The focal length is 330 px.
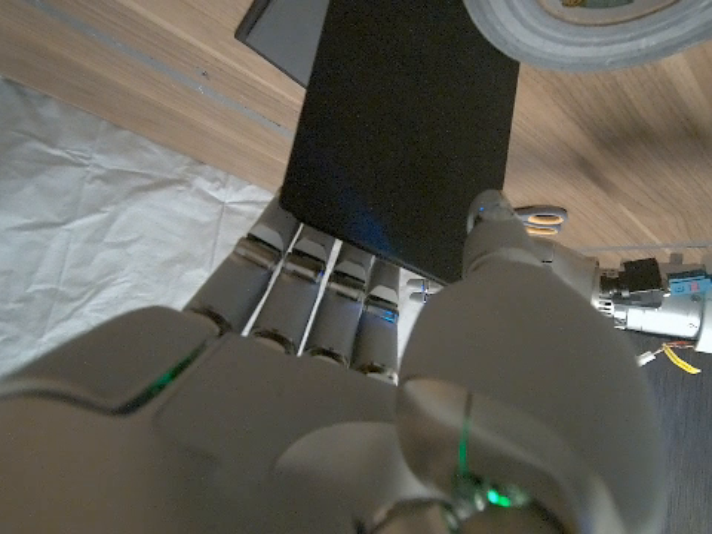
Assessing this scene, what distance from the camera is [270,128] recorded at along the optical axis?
1.472 feet

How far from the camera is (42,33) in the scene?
0.385 meters

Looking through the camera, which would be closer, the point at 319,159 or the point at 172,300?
the point at 319,159

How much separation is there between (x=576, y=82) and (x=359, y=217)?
0.789 feet

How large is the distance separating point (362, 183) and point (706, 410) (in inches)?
75.02

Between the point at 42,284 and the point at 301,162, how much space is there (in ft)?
2.022

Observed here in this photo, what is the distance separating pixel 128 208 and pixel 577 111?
64.3 centimetres

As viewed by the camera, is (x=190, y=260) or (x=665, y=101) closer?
(x=665, y=101)

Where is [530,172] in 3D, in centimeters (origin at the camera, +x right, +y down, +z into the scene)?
(20.7, -10.3, 38.0)

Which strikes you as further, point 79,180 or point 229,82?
point 79,180

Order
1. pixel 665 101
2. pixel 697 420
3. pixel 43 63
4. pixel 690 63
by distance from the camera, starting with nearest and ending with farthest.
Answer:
pixel 690 63 → pixel 665 101 → pixel 43 63 → pixel 697 420

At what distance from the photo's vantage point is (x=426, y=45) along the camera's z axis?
0.478 feet

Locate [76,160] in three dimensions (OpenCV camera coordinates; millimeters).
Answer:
(-435, -153, 543)

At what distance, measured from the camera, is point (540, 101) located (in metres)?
0.275

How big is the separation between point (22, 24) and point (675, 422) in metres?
2.107

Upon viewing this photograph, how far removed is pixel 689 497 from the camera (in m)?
1.219

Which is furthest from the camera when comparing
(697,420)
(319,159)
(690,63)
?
(697,420)

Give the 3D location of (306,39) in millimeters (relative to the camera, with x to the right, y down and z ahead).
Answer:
(-41, -177, 284)

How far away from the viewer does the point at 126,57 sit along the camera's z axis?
385mm

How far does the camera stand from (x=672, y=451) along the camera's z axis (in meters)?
1.279

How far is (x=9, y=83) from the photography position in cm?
52.8

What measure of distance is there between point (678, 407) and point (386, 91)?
6.199 ft

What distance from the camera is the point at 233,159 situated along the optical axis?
0.581 meters
